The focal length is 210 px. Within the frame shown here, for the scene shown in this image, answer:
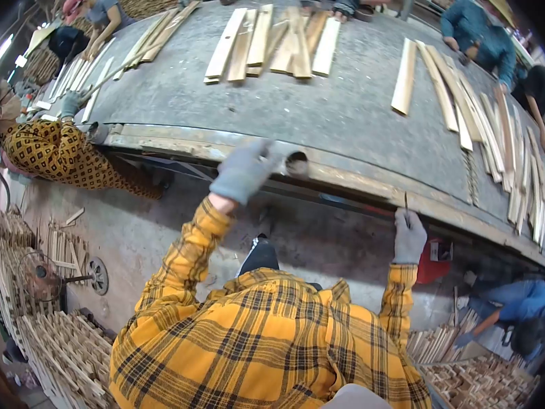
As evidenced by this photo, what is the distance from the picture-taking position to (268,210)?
1.367 meters

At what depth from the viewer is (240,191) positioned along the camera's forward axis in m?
0.299

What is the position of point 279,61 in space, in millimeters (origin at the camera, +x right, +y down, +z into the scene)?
(25, -455, 558)

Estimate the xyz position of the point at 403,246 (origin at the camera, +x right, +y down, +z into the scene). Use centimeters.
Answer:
(26.2, 8.0, 35.3)

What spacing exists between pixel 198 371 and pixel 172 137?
612 millimetres

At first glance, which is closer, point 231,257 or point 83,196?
point 231,257

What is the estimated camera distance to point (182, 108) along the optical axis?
1.902 feet

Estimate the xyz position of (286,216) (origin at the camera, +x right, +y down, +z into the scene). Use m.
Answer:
(0.089, 0.079, 1.353)

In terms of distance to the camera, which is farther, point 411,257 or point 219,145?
point 219,145

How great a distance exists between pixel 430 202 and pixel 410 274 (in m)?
0.247

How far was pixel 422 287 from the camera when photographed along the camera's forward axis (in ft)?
3.582

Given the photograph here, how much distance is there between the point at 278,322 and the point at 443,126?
724 millimetres

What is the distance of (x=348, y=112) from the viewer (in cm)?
52.6

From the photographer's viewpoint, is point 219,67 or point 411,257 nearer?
point 411,257

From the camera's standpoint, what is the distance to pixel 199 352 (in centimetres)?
14.2

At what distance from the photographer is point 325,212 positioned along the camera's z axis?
51.69 inches

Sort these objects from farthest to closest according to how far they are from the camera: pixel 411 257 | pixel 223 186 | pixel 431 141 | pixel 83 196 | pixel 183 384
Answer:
pixel 83 196, pixel 431 141, pixel 411 257, pixel 223 186, pixel 183 384

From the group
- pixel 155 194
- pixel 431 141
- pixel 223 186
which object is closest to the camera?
pixel 223 186

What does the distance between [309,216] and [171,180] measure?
101.4 centimetres

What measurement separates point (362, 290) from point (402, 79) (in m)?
1.150

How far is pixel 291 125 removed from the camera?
1.751 feet

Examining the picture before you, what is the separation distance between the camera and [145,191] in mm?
1172

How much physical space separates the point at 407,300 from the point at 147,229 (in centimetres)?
167.8
